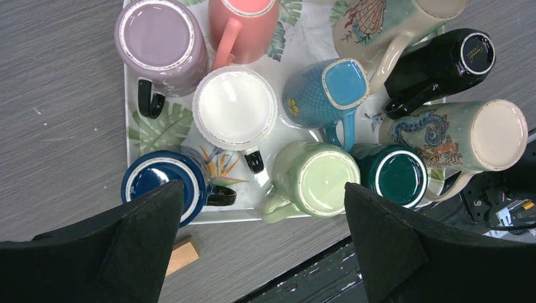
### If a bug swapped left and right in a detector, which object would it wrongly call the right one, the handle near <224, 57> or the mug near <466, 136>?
the handle

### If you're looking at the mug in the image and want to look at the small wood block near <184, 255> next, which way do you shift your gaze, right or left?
left

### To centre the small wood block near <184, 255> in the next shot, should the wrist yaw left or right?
left

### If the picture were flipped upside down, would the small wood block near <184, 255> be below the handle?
no

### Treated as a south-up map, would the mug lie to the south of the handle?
no

